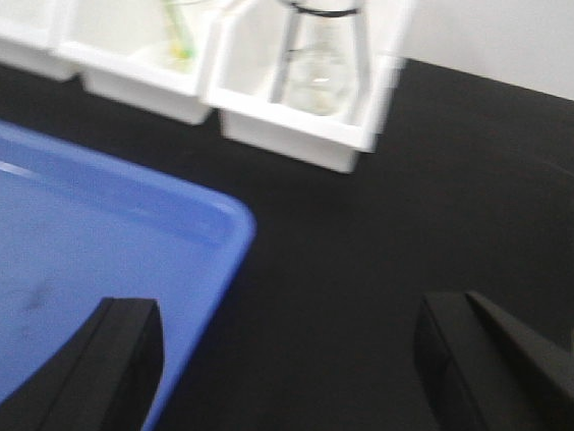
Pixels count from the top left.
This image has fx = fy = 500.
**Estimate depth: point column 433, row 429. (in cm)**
32.7

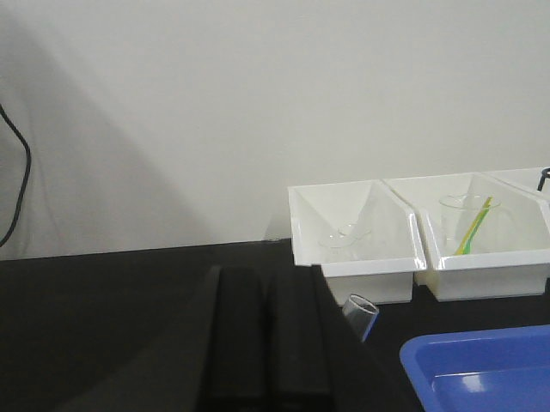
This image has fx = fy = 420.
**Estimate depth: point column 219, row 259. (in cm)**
72.0

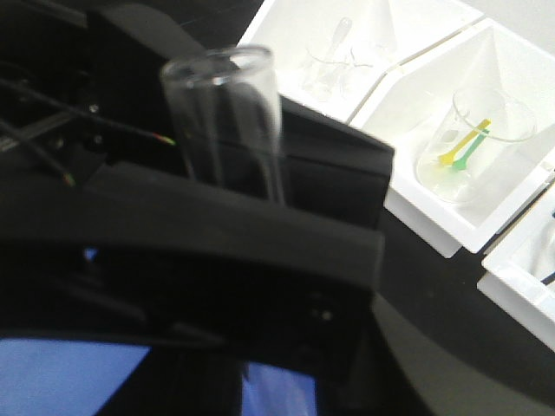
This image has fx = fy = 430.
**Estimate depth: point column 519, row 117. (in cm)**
46.2

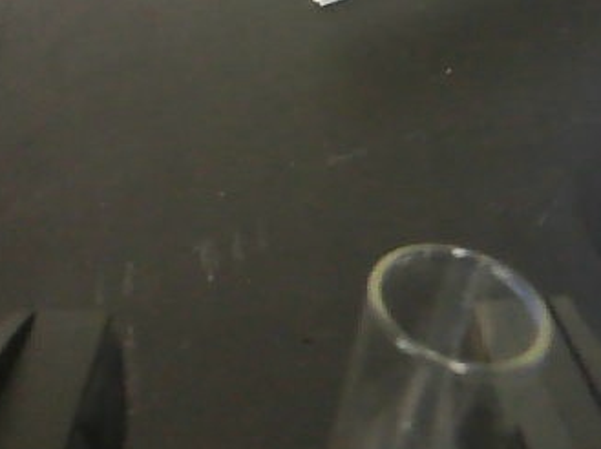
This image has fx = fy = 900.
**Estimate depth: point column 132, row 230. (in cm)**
33.7

